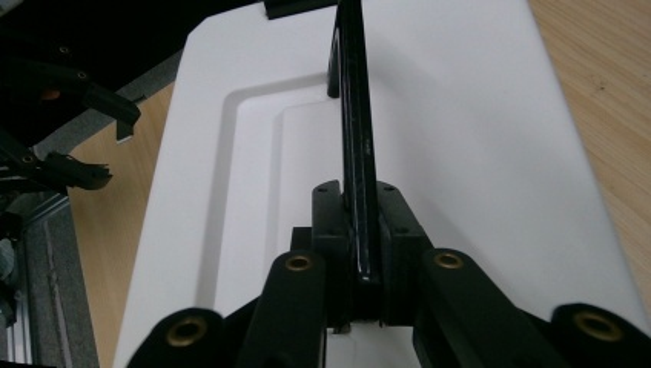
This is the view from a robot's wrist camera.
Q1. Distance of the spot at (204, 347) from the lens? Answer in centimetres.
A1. 5 centimetres

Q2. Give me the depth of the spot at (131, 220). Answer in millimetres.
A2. 338 millimetres

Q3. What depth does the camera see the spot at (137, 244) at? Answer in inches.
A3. 13 inches

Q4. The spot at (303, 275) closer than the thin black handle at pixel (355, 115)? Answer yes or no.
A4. Yes

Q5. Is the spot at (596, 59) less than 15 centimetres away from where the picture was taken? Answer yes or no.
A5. No

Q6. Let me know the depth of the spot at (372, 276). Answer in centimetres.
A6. 8 centimetres

